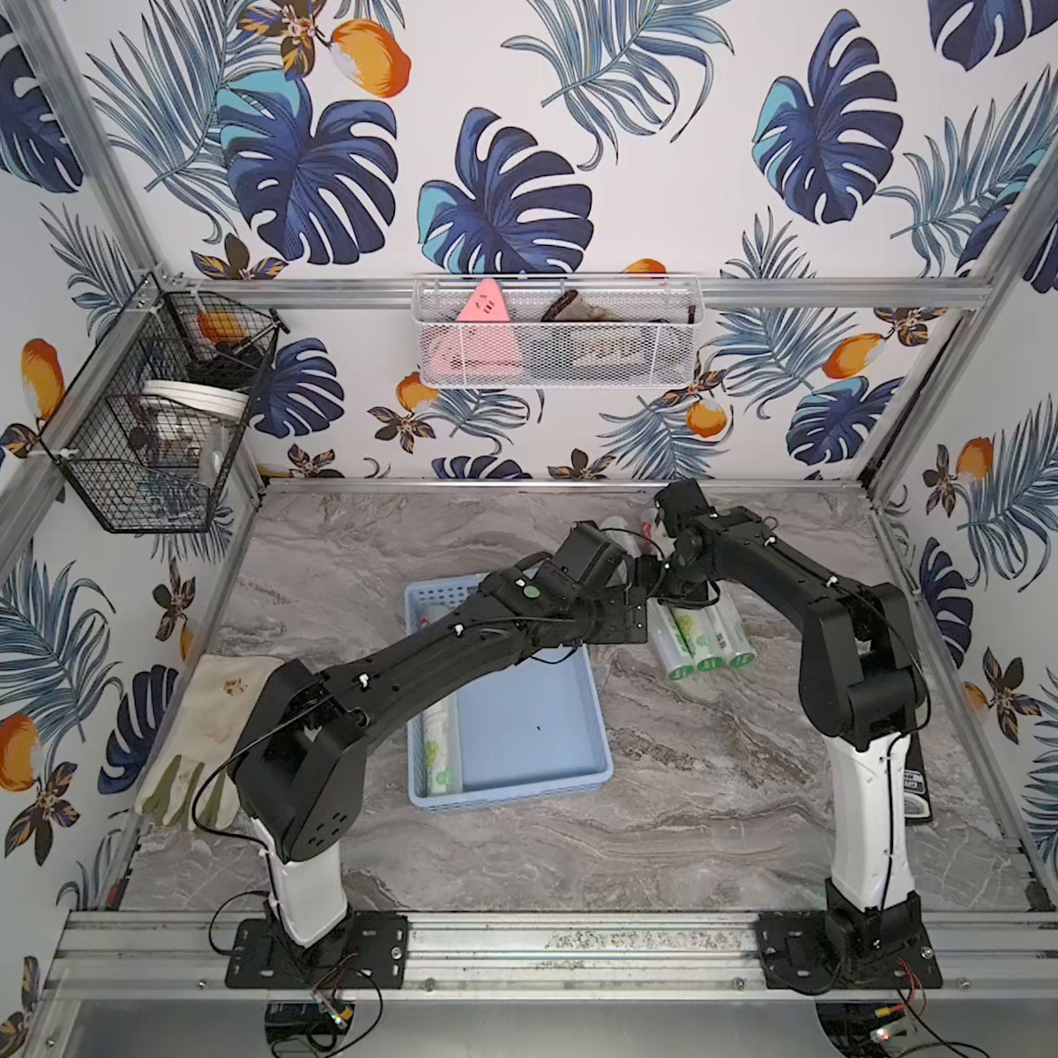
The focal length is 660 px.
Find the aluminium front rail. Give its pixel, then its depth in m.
(457, 953), 0.771 m
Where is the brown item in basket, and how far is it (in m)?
(569, 308), 0.923 m
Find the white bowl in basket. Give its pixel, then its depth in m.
(194, 403), 0.796 m
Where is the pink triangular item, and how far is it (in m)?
(477, 347), 0.887 m
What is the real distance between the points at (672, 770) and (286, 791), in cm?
57.3
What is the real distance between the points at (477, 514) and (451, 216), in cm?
49.2
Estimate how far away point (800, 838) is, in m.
0.846
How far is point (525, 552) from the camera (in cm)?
114.2
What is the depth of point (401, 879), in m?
0.815
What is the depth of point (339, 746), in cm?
45.1
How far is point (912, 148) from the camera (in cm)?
82.8
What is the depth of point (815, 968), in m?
0.744
